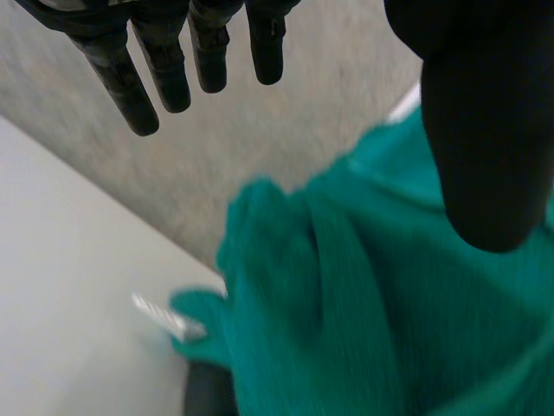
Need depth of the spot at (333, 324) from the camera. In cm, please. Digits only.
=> 16.0
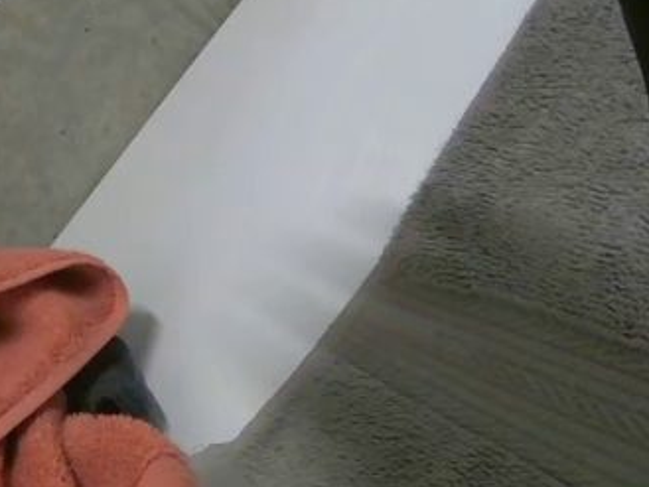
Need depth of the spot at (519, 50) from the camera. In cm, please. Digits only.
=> 31.5
